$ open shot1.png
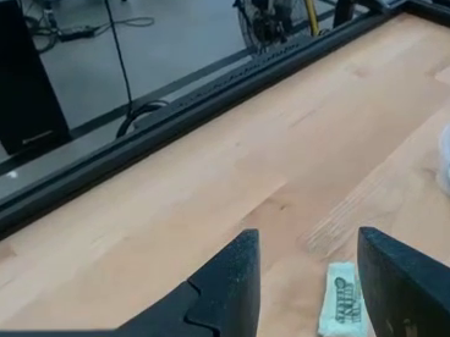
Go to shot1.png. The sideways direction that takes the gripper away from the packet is left.
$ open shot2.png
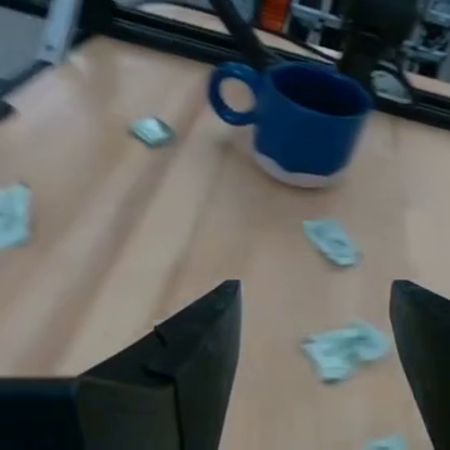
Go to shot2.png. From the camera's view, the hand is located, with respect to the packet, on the left.
